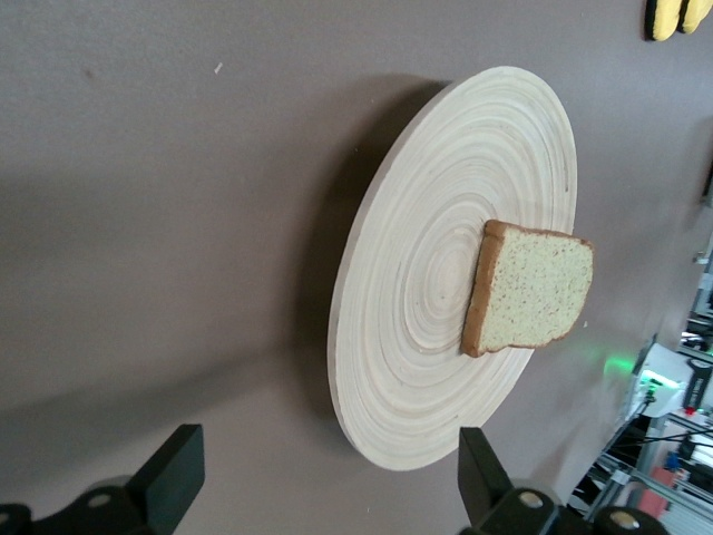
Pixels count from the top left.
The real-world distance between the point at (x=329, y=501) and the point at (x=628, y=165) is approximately 60 centimeters.
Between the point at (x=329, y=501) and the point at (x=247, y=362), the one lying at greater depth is the point at (x=329, y=501).
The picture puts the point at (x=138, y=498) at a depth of 11 centimeters.
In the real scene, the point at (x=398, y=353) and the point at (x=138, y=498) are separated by 22 centimeters, point to point.
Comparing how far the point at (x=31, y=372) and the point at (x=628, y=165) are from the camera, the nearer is the point at (x=31, y=372).
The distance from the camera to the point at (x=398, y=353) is 31 centimeters.
